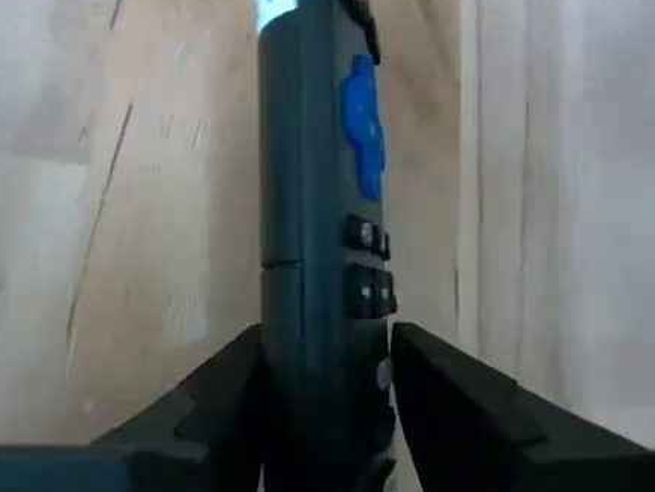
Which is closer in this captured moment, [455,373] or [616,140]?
[455,373]

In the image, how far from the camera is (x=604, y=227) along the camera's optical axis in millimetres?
153

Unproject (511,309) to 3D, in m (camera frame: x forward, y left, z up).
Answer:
(0.135, -0.049, -0.017)

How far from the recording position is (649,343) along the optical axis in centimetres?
15.4

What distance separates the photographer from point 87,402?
0.297 feet

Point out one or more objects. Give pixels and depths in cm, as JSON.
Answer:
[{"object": "small buttons", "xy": [365, 289], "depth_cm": 8.3}]

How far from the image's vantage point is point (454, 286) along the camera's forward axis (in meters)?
0.129

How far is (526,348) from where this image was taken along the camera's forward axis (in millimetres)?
135

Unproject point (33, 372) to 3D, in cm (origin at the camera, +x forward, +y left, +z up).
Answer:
(8.7, 5.6, -2.4)

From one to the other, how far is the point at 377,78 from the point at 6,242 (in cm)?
9.5

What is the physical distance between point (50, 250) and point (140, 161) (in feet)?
0.085

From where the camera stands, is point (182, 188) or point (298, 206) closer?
point (298, 206)

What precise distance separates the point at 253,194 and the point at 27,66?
2.10 inches

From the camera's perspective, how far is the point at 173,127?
10.6 centimetres

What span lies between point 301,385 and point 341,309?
14 millimetres

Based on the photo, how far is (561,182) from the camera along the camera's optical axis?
14.9 cm

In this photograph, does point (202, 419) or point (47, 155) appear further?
point (47, 155)

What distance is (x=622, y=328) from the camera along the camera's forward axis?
151mm
